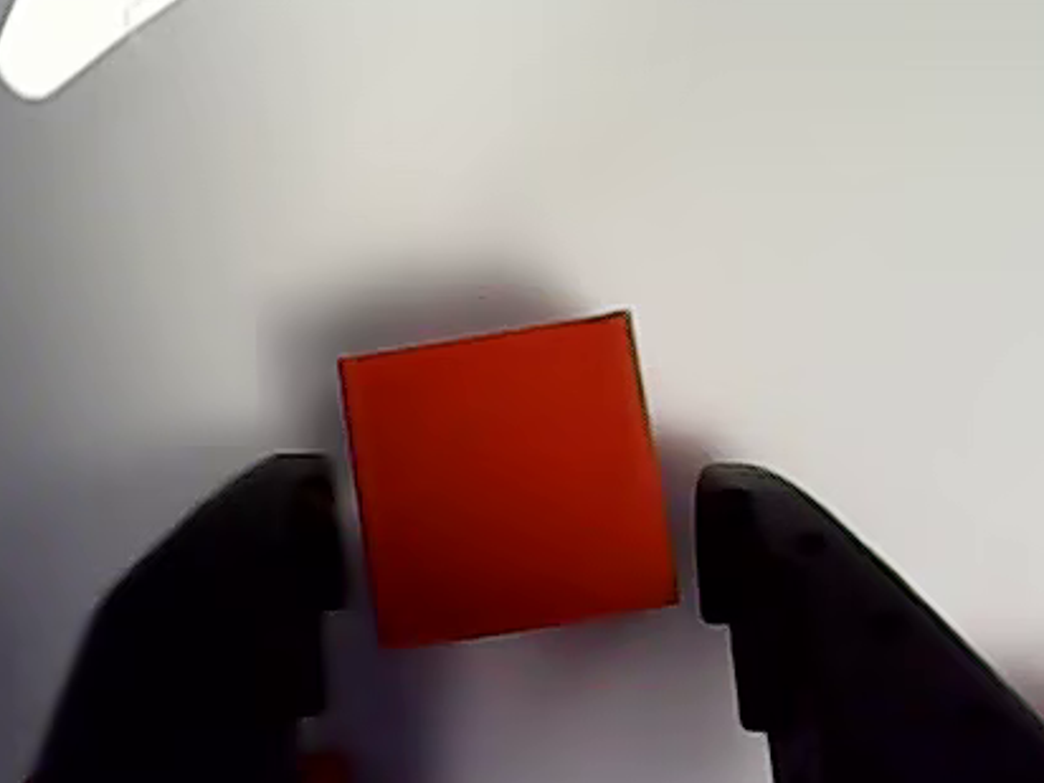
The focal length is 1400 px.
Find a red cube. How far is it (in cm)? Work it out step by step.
Pixel: (510, 497)
Endpoints: (361, 507), (654, 458)
Apparent size = sqrt((654 - 361)**2 + (507 - 458)**2) = 297 px
Real size ~ 2.1 cm
Distance from the camera = focal length * real size / apparent size = 1400 * 2.1 / 297 = 9.9 cm
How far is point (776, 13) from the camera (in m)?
0.117
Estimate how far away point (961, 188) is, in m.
0.117
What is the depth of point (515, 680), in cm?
11.6
